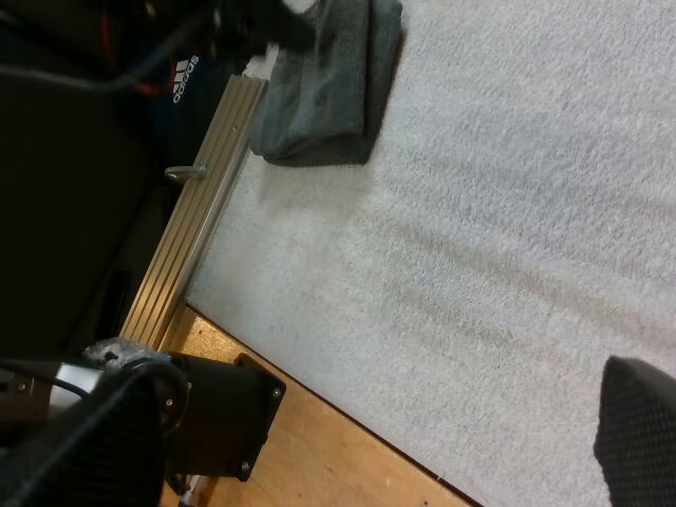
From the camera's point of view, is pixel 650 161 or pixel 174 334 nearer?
pixel 650 161

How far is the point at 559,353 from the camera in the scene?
0.40 meters

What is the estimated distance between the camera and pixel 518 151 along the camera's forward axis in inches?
18.06

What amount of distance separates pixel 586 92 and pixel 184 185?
1.788 ft

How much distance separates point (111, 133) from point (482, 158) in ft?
2.60

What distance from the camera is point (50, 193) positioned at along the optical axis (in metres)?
1.07

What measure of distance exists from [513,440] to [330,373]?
18.1 centimetres

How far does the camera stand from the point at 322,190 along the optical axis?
2.020 ft

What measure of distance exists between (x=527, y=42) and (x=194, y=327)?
0.46 meters

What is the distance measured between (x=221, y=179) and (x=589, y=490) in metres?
0.54

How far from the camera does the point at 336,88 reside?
1.936 feet

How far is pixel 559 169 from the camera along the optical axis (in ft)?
1.41

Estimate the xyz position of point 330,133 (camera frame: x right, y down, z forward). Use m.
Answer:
(-0.015, -0.119, 0.591)

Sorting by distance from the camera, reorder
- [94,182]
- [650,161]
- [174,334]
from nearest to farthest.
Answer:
1. [650,161]
2. [174,334]
3. [94,182]

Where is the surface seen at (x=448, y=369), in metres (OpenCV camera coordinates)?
(0.072, 0.074, 0.452)

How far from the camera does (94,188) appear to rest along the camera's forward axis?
1113mm

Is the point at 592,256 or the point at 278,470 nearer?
the point at 592,256

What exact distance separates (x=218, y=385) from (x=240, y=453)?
73 millimetres

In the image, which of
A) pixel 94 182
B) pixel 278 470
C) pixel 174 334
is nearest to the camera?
pixel 278 470

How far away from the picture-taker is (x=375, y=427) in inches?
19.11

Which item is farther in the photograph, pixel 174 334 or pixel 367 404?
pixel 174 334

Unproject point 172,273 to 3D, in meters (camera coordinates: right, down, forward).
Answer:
(-0.210, 0.012, 0.782)

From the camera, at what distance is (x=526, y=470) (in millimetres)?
390
